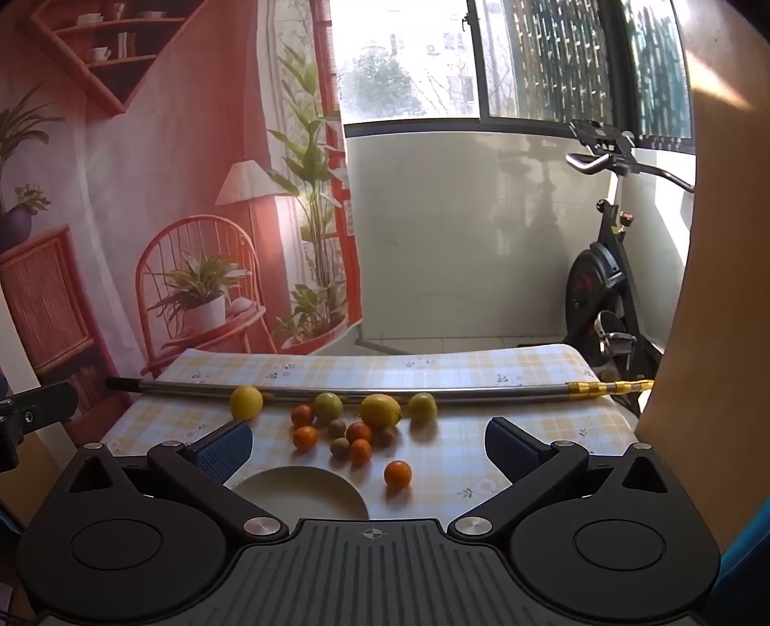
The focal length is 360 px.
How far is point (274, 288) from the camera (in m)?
1.16
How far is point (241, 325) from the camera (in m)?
1.08
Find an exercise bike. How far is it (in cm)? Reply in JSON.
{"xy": [607, 299], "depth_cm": 104.9}
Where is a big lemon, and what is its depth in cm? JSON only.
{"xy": [380, 410], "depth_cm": 52.1}
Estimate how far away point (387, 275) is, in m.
1.64
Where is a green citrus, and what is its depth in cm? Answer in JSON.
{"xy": [327, 406], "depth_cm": 55.6}
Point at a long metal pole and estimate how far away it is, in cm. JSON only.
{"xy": [433, 391], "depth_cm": 57.3}
